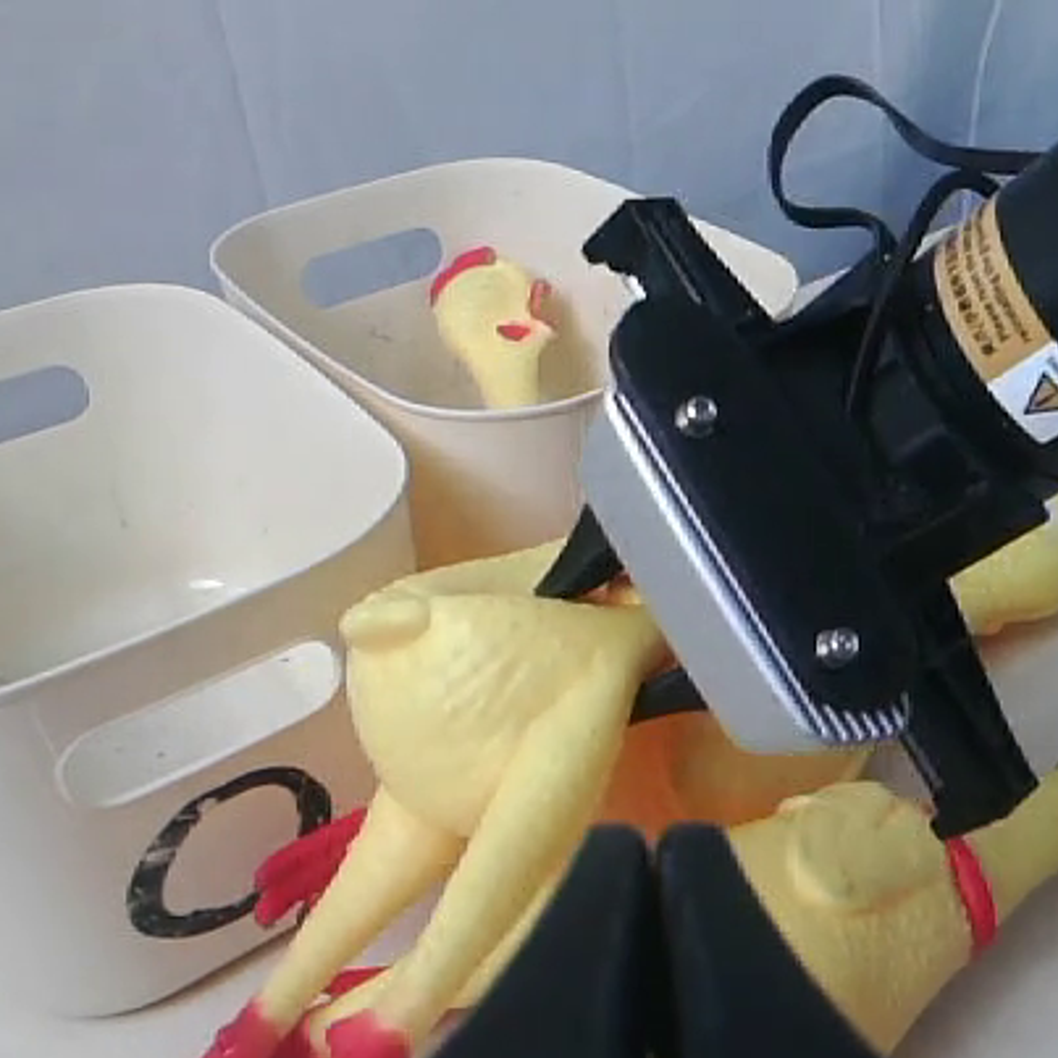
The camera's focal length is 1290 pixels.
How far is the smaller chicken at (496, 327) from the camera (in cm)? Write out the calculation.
Actual span ≈ 5.2 cm
Edges: (440, 334), (547, 322)
Apparent span = √((547 − 440)² + (334 − 322)²) = 108 px
Depth = focal length × actual span ÷ apparent span = 1290 × 5.2 ÷ 108 = 62.1 cm
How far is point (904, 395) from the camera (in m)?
0.245
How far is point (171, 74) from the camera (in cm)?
67.6
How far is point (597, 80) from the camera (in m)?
0.801
